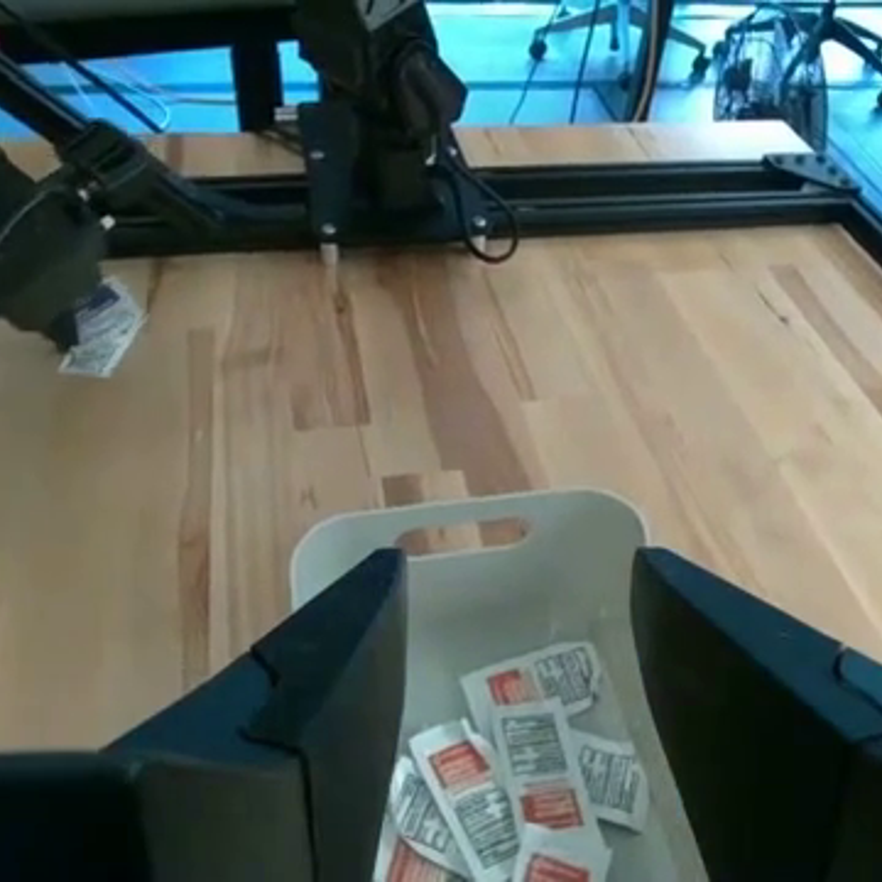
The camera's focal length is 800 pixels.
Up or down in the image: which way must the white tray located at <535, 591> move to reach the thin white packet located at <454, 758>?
down
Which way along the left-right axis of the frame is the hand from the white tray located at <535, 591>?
left
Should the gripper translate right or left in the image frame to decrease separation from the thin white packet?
left
